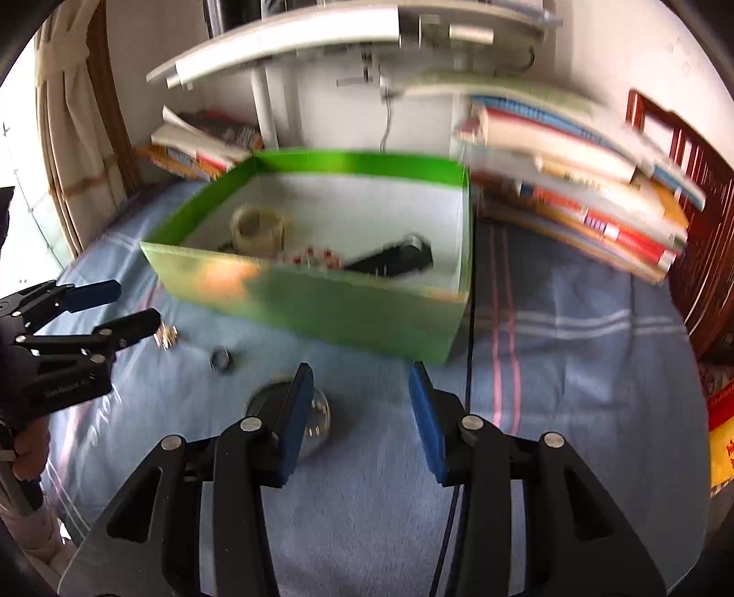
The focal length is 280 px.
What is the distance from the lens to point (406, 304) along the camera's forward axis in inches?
5.94

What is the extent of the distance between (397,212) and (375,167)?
5.9 centimetres

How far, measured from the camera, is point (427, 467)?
144mm

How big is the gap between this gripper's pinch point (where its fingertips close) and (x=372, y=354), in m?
0.07

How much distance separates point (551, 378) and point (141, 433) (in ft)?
1.05

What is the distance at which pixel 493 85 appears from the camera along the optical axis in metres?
0.18

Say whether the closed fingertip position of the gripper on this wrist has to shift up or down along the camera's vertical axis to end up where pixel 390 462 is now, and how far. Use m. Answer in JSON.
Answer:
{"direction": "down", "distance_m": 0.062}

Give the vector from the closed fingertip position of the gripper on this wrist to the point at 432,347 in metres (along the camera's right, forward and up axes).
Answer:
(0.043, 0.045, 0.005)

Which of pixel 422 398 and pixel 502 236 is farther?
pixel 502 236

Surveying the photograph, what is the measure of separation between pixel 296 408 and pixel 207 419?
5.16 inches

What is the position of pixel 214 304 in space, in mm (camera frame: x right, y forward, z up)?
(-131, 226, -5)

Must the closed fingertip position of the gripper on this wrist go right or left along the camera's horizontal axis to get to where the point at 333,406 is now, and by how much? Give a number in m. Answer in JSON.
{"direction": "left", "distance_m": 0.021}

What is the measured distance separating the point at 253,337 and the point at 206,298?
61mm

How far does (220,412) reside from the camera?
0.17 metres

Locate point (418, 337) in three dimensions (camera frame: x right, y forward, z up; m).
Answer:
(0.034, 0.170, -0.024)

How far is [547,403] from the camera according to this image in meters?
0.16

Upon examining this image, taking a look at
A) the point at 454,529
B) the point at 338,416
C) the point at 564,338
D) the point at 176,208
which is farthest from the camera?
the point at 176,208

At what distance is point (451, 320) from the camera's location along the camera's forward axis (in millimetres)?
150

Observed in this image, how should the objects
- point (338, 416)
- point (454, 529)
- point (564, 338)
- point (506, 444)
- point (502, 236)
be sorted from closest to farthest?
1. point (506, 444)
2. point (454, 529)
3. point (338, 416)
4. point (564, 338)
5. point (502, 236)

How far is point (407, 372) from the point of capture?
190 millimetres

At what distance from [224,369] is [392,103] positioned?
19.12 inches

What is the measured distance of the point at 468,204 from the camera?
19.8cm

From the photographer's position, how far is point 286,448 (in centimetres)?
7.0

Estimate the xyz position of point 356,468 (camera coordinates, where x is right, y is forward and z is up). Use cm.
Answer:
(-0.4, 14.7, -10.2)

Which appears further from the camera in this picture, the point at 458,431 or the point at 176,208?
the point at 176,208

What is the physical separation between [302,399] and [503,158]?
288mm

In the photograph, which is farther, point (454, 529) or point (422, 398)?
point (454, 529)
